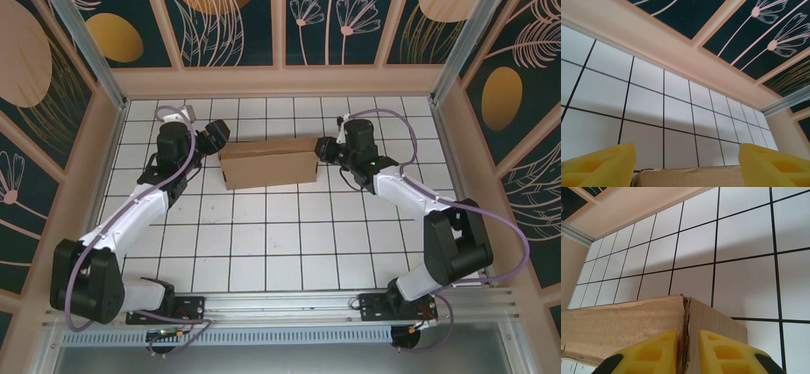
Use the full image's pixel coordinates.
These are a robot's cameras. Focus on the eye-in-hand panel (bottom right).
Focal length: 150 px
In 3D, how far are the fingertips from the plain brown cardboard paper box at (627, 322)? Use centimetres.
6.4 cm
